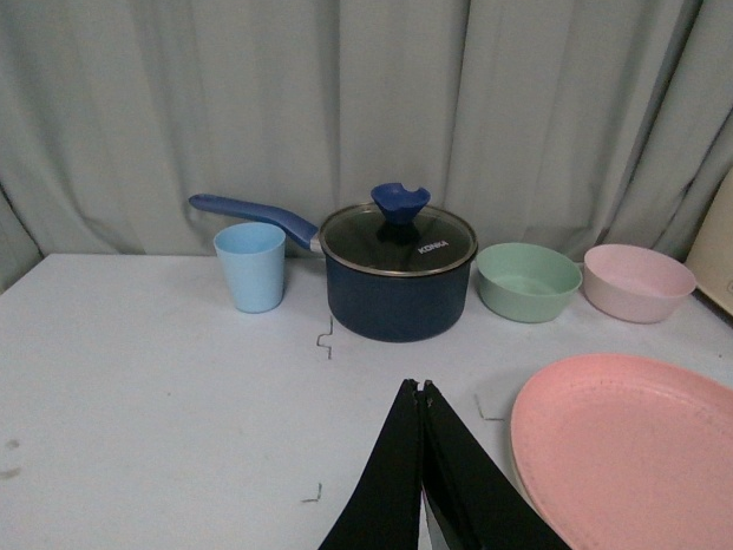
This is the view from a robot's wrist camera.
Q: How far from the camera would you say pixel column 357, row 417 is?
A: Estimated at 0.409 metres.
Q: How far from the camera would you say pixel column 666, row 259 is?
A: Estimated at 0.575 metres.
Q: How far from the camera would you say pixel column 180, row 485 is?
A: Estimated at 0.351 metres.
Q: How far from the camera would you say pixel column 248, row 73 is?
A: Estimated at 0.492 metres.
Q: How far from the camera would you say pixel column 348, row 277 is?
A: Estimated at 0.464 metres.
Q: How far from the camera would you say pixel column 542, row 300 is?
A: Estimated at 0.504 metres.
